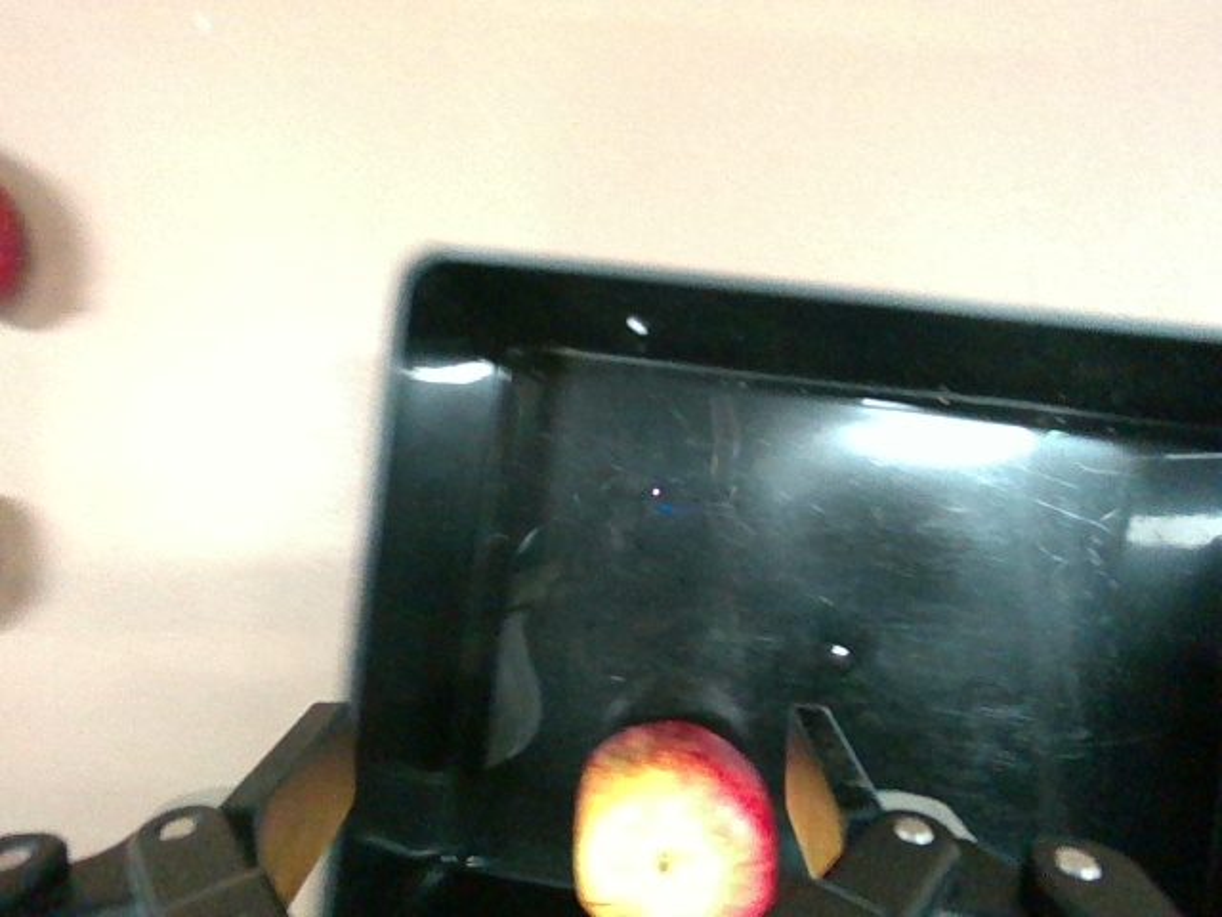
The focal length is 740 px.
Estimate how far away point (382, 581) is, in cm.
22.5
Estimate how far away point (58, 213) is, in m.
0.33
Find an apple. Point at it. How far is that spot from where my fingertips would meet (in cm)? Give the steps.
Where the fingertips would meet: pixel (570, 746), depth ≈ 16.4 cm
Apple: pixel (673, 826), depth ≈ 23.8 cm
Forward = object depth - fingertip depth = 23.8 - 16.4 = 7.4 cm
Right of the fingertips ≈ 2.8 cm
Down from the fingertips ≈ 5.4 cm
Straight-line distance = sqrt(forward^2 + right^2 + down^2) = sqrt(7.4^2 + 2.8^2 + 5.4^2) = 9.6 cm
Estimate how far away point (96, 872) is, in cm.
10.2
